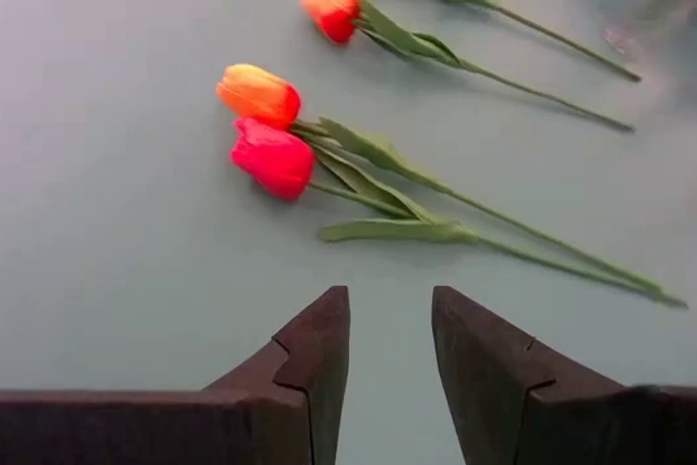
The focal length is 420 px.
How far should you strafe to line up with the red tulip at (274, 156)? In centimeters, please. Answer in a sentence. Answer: The side offset from the fingertips to the red tulip at (274, 156) works out to 5.2cm left.
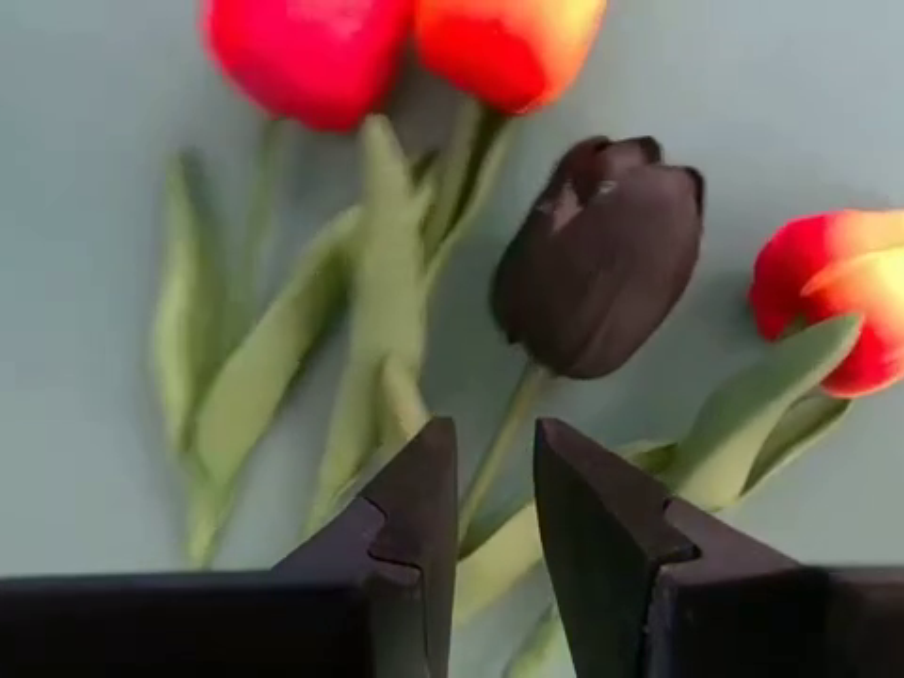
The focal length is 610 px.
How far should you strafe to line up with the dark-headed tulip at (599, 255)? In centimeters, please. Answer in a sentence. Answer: The side offset from the fingertips to the dark-headed tulip at (599, 255) works out to 1.6cm right.
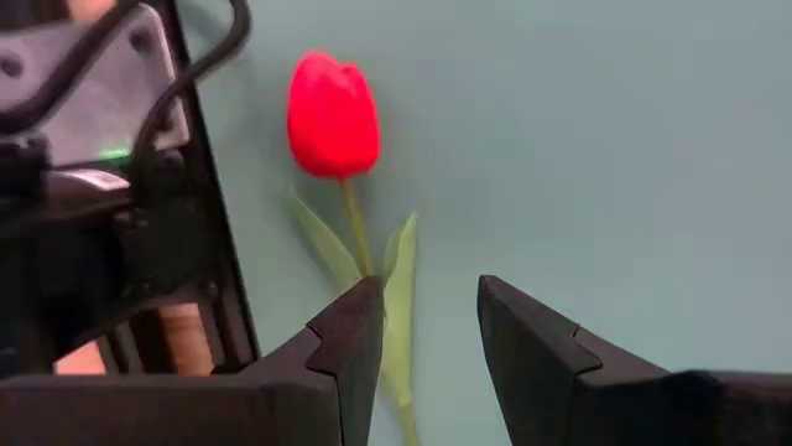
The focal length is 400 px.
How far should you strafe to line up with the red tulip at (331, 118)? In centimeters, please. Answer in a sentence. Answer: The side offset from the fingertips to the red tulip at (331, 118) works out to 3.4cm left.
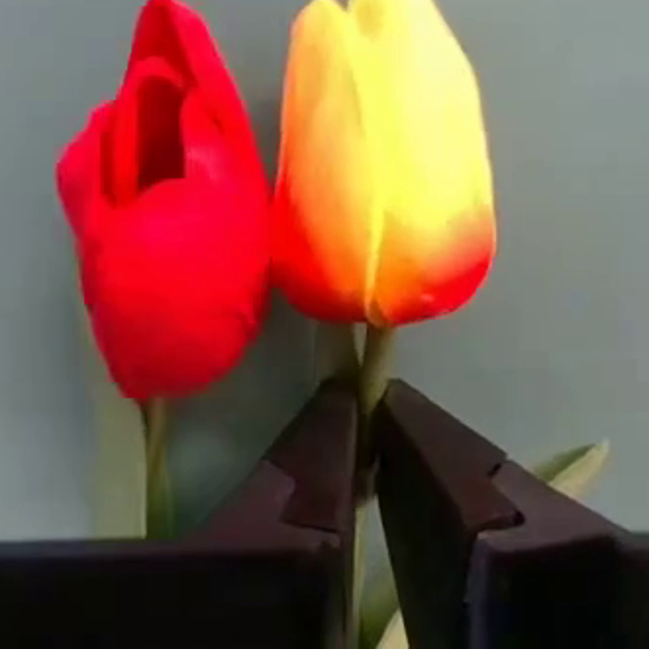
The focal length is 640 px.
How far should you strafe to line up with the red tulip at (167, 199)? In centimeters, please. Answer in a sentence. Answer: The side offset from the fingertips to the red tulip at (167, 199) works out to 2.9cm left.
